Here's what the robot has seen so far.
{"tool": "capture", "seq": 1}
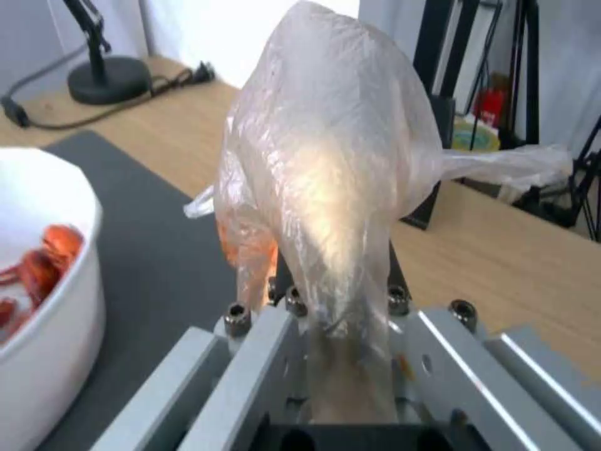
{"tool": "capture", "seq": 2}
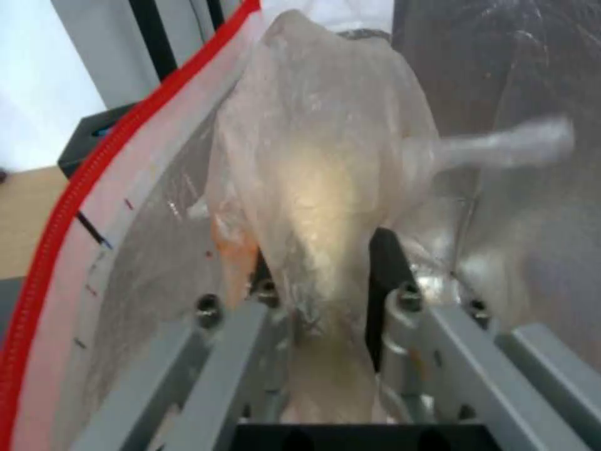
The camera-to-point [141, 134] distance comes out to 153 millimeters.
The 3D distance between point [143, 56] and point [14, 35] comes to 260 millimeters.
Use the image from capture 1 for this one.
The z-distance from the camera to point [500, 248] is 397 millimeters.
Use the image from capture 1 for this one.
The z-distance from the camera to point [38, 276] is 278 millimeters.
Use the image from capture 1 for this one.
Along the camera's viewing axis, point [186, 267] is 343 millimeters out.
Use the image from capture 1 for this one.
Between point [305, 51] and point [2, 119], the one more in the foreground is point [305, 51].
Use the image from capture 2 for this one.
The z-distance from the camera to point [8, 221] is 652 millimeters.
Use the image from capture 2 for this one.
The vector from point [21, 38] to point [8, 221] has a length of 288 millimeters.
